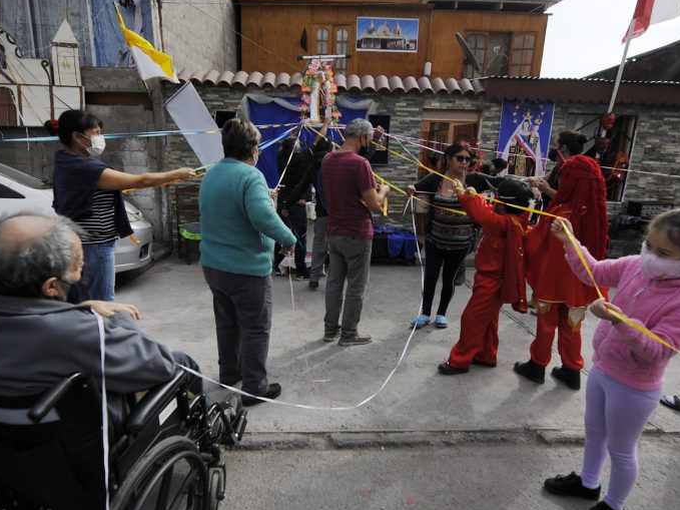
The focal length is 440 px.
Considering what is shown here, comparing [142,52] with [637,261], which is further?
[142,52]

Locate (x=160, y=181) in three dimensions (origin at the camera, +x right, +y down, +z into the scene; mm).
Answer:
(-1169, -480, 2928)

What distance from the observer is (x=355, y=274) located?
3.77 metres

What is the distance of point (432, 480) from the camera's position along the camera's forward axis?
2336 millimetres

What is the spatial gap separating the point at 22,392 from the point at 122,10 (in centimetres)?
704

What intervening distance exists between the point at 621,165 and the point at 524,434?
6894 mm

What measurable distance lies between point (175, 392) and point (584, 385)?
3054 mm

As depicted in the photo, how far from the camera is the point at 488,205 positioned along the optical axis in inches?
126

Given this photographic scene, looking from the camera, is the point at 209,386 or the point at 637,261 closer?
the point at 637,261

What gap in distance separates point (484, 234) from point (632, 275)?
54.7 inches

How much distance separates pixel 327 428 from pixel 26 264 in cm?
192

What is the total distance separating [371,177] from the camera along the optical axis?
353cm

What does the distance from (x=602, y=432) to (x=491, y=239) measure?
1547 millimetres

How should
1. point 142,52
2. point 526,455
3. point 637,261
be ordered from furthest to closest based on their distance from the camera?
point 142,52 > point 526,455 > point 637,261

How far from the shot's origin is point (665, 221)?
1.69 metres

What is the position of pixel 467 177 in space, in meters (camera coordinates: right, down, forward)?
(1.13, -0.68, 3.85)

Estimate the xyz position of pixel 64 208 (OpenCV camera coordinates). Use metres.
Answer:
(-1.72, -0.29, 2.83)

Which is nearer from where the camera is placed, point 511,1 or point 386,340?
point 386,340

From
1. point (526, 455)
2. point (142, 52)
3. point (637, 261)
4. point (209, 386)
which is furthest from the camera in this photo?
point (142, 52)

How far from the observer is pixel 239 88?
283 inches

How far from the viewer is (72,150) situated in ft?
9.42

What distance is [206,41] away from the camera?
363 inches

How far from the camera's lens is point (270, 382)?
10.8ft
